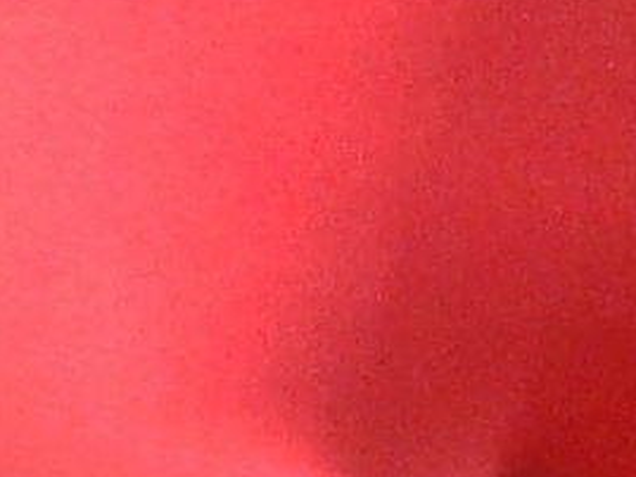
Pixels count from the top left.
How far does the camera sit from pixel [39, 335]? 4.6 inches
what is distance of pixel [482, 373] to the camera 3.3 inches
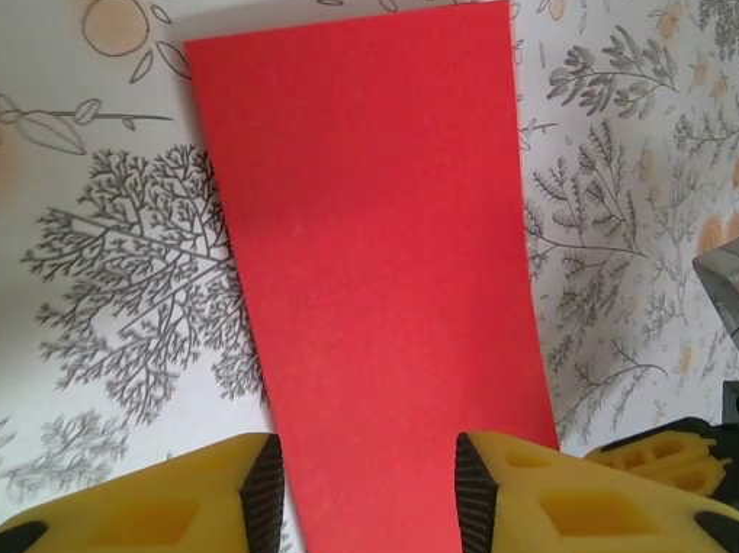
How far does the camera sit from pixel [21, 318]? 4.1 inches
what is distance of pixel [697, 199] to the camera 12.1 inches
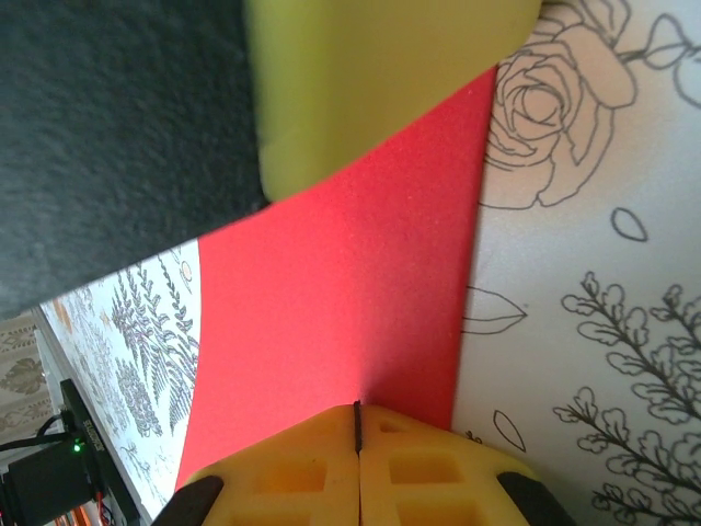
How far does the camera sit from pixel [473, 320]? 2.7 inches
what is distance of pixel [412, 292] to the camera 2.9 inches
